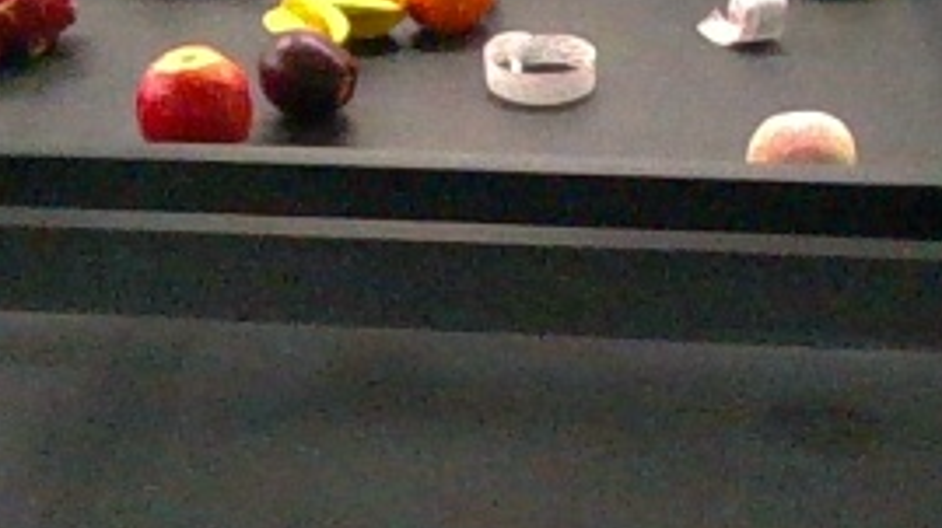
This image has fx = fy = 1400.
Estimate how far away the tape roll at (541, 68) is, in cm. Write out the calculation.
True size ≈ 9.7 cm
Edge pixels: (485, 71), (597, 71)
Apparent size = 597 - 485 = 112 px
Distance = focal length * true size / apparent size = 1400 * 9.7 / 112 = 121.2 cm
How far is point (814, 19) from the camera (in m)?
1.349
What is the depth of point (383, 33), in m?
1.322
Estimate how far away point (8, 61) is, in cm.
128.6
